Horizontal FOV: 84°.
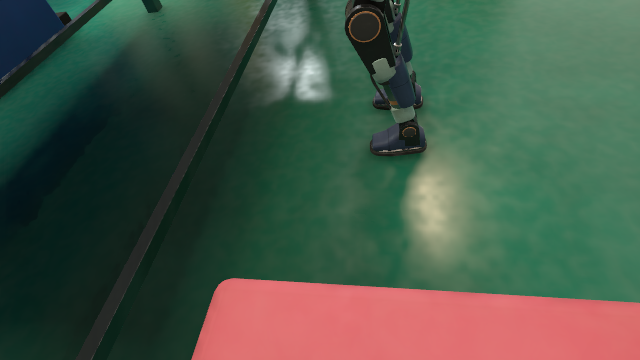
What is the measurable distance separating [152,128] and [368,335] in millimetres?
1493

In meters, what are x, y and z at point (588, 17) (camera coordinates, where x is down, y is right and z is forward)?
(-0.713, 1.178, 1.568)

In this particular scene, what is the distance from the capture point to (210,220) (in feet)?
3.810

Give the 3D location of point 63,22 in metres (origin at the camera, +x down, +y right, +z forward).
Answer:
(-1.042, -1.697, 2.365)

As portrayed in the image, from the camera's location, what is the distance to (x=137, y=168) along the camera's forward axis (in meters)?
1.392

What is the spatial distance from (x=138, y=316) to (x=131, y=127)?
0.918 meters

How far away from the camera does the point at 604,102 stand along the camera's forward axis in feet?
4.008

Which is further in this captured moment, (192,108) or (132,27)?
(132,27)

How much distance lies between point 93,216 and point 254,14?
1495 mm

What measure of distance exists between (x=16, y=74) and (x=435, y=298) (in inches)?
76.72

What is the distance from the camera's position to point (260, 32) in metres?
1.469

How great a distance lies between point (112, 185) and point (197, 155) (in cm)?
56.8

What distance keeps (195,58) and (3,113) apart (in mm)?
1024

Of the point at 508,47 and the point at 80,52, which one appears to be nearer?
the point at 508,47

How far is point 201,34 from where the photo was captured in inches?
82.38

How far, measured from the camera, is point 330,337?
1.085 ft

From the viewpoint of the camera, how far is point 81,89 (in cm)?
188.8

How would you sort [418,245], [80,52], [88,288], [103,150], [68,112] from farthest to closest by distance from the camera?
[80,52] → [68,112] → [103,150] → [88,288] → [418,245]

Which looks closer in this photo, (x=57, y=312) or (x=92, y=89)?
(x=57, y=312)

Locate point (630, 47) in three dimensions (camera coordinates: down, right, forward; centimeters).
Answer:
(-51.5, 120.7, 138.9)

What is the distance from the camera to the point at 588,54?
1.403m

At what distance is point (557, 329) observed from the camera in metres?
0.305

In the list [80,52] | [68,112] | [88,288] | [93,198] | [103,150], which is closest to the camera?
[88,288]
